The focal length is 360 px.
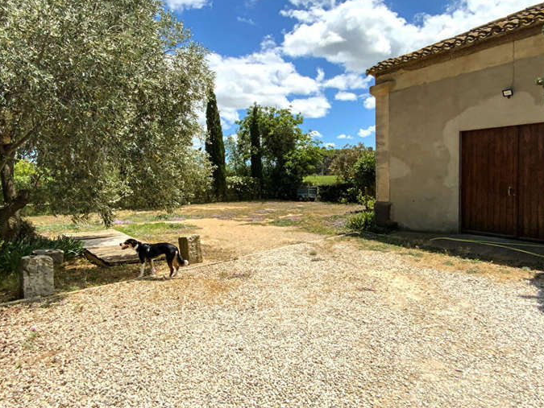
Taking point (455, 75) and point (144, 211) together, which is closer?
point (455, 75)

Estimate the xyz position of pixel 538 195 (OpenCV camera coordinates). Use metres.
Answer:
(5.25, -0.17, 7.11)

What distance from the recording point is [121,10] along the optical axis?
5.54 metres

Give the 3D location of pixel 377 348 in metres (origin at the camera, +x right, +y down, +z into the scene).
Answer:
(0.95, 1.29, 3.31)

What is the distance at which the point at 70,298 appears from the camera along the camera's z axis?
15.8 feet

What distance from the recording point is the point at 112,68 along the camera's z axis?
460 centimetres

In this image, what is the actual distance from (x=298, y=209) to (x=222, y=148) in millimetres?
8314

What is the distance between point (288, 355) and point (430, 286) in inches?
107

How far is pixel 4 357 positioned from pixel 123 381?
1.28 m

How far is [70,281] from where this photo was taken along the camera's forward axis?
18.7 ft

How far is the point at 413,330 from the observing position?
12.0 feet

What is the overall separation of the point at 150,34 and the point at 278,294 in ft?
15.0

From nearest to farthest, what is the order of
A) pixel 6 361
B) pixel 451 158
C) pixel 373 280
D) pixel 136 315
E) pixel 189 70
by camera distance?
pixel 6 361 → pixel 136 315 → pixel 373 280 → pixel 189 70 → pixel 451 158

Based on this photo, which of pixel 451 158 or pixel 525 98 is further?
pixel 451 158

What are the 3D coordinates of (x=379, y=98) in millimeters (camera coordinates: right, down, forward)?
(3026, -2970, 9992)

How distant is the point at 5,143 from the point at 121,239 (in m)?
3.57

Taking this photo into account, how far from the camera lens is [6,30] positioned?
13.1ft

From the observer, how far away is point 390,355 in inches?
125

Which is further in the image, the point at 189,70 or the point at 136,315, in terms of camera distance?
the point at 189,70

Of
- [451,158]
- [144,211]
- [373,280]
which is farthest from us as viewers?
[144,211]

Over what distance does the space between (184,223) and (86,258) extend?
5.69 meters

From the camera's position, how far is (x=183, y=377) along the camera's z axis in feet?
9.52

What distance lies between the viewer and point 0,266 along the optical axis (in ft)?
18.8
